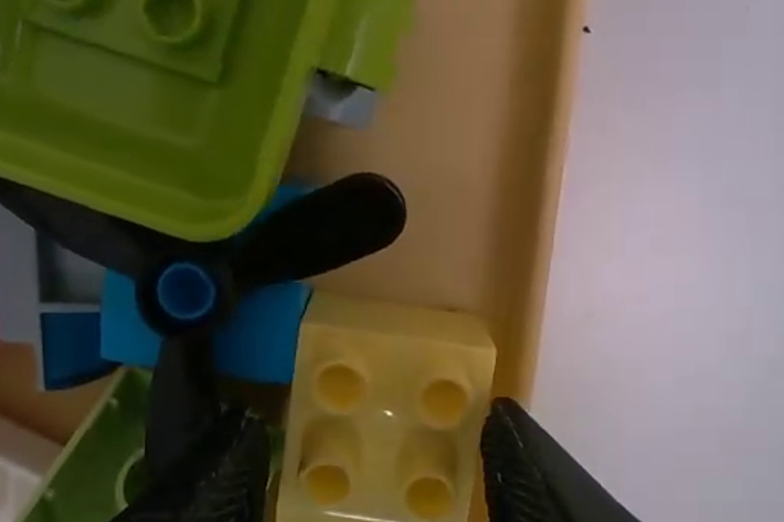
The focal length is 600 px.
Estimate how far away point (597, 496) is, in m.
0.063
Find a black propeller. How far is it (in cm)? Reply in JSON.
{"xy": [334, 223], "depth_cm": 8.5}
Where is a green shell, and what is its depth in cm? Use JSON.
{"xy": [130, 95], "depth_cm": 8.3}
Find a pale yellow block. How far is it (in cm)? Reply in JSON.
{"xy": [383, 429], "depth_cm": 9.4}
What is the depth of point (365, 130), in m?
0.109
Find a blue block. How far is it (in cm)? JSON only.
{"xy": [267, 331], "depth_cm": 9.3}
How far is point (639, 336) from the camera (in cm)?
11.4
